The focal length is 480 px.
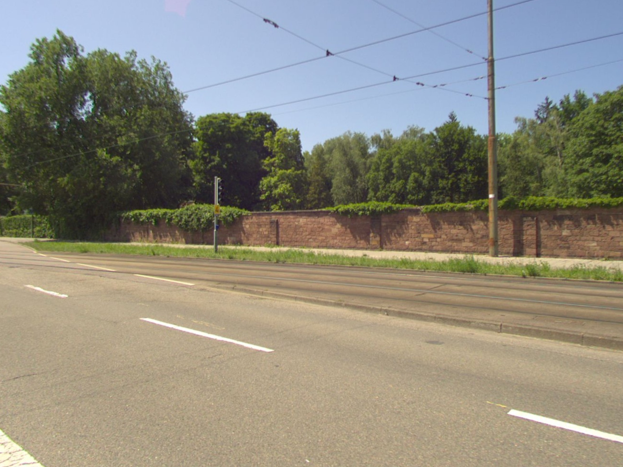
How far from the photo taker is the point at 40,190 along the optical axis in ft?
141

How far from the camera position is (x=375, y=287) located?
37.6 ft

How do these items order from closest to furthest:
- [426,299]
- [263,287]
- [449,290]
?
[426,299]
[449,290]
[263,287]

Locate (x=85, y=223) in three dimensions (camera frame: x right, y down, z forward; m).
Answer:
(-19.55, -0.84, 40.29)

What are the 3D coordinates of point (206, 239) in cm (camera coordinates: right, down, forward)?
(-703, 38, 3134)

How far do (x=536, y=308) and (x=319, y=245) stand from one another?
17162 mm

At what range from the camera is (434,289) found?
10963mm

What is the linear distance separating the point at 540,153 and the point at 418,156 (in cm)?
1736

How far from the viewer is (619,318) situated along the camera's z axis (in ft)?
25.1

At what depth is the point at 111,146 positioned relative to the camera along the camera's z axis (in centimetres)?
3965

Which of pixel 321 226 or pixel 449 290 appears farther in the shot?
pixel 321 226

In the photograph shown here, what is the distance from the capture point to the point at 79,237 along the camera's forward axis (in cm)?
4262

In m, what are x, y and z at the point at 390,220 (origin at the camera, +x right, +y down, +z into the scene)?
(3.68, -0.59, 22.50)

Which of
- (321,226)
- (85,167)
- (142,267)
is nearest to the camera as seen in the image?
(142,267)

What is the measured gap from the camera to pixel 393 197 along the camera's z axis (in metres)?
69.7

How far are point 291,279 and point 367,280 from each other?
6.78 feet

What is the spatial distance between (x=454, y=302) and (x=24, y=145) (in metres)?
43.0

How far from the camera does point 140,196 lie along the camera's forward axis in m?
41.1

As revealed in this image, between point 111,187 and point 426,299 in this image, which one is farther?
point 111,187

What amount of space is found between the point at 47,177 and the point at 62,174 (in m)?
4.73

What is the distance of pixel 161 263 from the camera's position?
19148 mm

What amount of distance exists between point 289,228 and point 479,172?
160 feet

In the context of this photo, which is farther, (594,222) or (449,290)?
(594,222)
